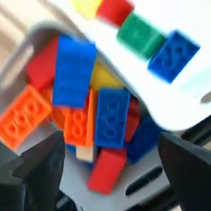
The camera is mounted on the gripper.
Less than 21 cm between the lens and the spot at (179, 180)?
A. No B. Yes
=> B.
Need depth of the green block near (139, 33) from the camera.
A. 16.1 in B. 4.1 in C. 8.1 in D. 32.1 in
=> C.
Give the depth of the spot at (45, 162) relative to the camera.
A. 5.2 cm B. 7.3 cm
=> B.
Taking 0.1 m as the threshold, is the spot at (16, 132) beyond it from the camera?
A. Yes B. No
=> A.
